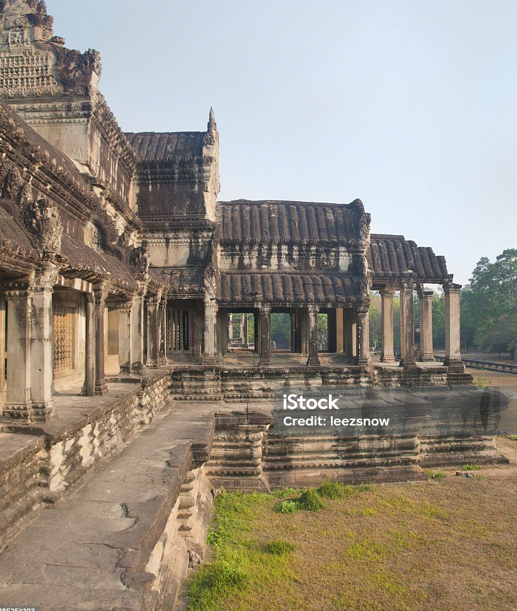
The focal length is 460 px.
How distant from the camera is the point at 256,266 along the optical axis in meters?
14.8

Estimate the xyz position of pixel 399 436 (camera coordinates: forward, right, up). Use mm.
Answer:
(10516, 3256, -3021)

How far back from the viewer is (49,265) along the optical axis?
5.26 meters

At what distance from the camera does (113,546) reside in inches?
160

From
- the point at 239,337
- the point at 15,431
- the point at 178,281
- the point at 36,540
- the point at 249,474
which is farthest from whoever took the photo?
the point at 239,337

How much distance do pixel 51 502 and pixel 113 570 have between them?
1424 mm

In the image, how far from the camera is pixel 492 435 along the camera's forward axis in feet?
37.3

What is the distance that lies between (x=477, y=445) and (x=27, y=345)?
1044 cm

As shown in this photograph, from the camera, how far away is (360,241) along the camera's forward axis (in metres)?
15.1

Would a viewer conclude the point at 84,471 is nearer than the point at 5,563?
No

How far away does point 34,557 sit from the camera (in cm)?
379

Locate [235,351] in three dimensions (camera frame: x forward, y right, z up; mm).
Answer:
(19515, -993, -1953)

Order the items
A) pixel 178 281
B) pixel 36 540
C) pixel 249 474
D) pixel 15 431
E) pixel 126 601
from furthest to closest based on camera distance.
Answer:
1. pixel 178 281
2. pixel 249 474
3. pixel 15 431
4. pixel 36 540
5. pixel 126 601

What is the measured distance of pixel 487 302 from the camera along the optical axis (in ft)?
149

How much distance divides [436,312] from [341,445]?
44.7 m

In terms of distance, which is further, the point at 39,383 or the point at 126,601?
the point at 39,383

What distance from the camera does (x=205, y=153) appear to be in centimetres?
1459

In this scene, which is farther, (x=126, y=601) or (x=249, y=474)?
(x=249, y=474)

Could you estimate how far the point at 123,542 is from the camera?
4126 millimetres

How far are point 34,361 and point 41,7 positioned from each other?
28.1 ft

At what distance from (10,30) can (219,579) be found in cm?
1125

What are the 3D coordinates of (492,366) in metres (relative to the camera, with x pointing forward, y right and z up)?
(35.78, 18.40, -4.77)

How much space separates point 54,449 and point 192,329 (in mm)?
10260
